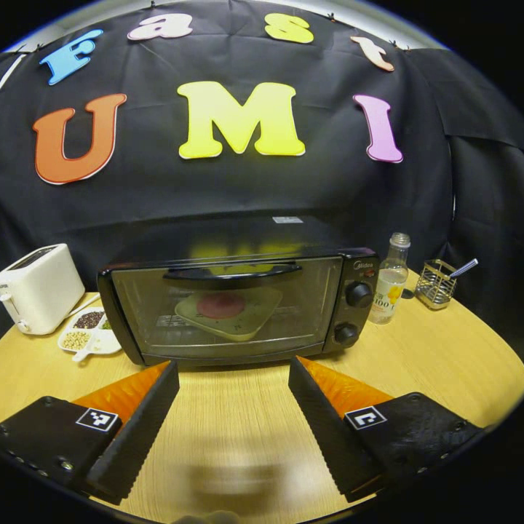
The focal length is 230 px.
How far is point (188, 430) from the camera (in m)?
0.214
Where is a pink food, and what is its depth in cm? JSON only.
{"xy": [220, 304], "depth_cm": 26.2}
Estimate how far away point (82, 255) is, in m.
0.546
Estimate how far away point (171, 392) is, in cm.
12.4
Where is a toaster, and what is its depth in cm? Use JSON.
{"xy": [38, 284], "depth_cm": 33.0}
